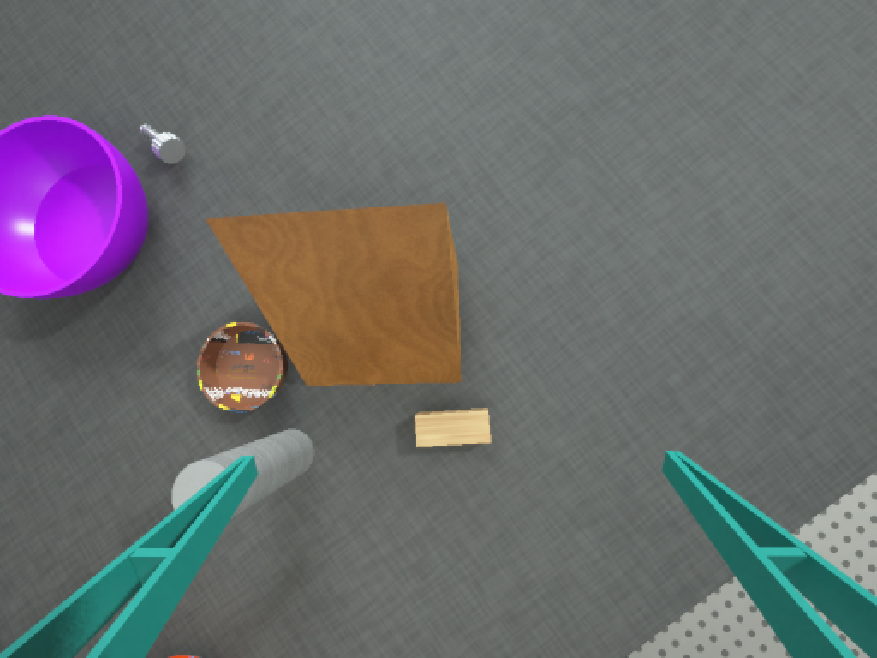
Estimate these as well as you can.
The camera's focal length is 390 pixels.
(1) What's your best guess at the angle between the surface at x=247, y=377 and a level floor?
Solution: Roughly 0°
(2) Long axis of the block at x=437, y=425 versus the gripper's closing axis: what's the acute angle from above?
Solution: Roughly 3°
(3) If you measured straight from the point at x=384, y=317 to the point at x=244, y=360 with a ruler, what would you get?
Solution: Roughly 0.117 meters
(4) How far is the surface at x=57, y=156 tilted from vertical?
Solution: Roughly 30°
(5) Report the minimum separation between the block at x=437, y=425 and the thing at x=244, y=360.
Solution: Roughly 0.087 meters
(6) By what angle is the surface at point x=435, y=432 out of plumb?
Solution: Roughly 90°
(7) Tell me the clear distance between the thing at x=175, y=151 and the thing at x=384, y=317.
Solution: Roughly 0.128 meters
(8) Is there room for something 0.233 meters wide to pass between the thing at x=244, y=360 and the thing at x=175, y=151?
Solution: No
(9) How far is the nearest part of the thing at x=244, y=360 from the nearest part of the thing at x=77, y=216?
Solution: Roughly 0.074 meters
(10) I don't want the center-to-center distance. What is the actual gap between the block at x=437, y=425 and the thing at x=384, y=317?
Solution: Roughly 0.017 meters
